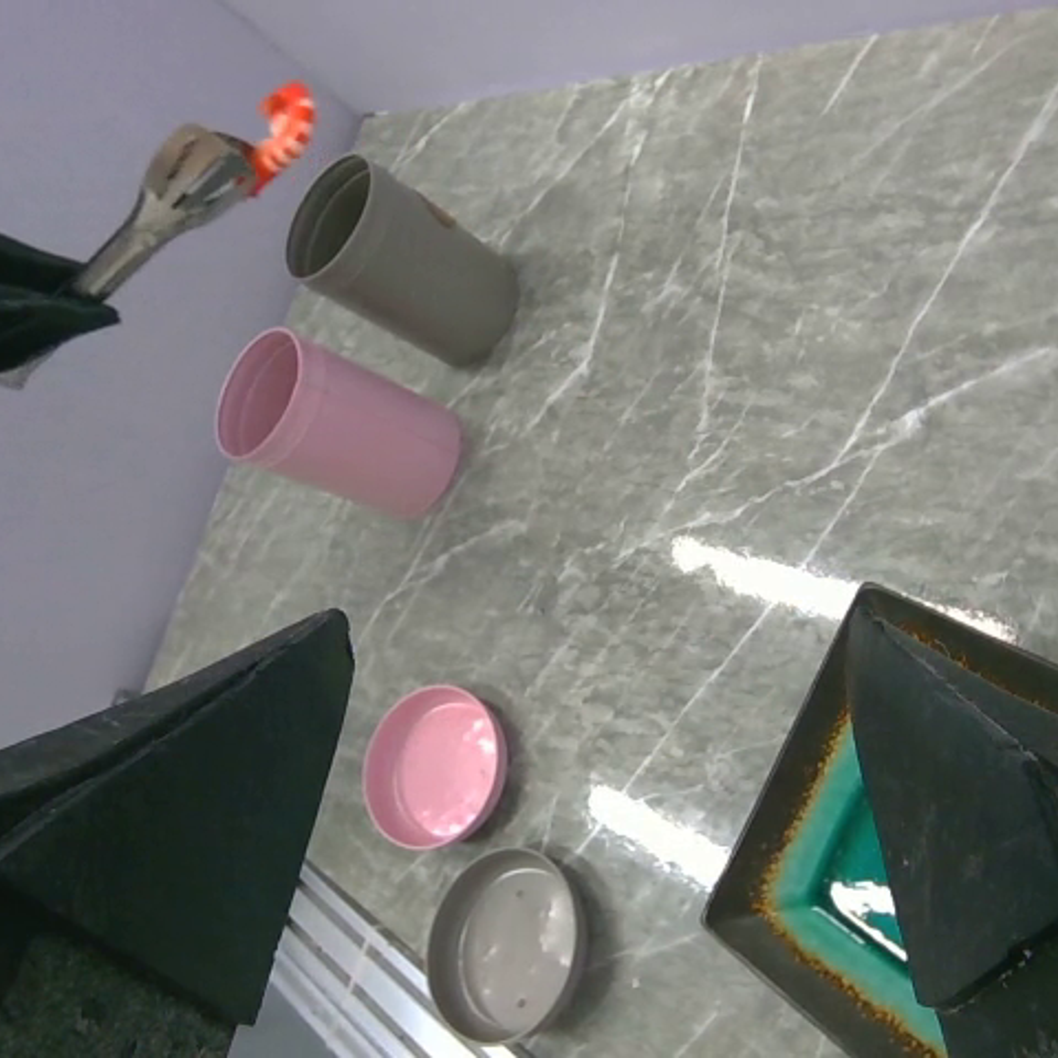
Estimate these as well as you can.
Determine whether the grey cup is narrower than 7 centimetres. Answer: No.
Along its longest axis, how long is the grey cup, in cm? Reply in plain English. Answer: Approximately 18.4 centimetres.
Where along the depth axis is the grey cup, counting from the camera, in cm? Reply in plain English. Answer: Looks like 62.2 centimetres.
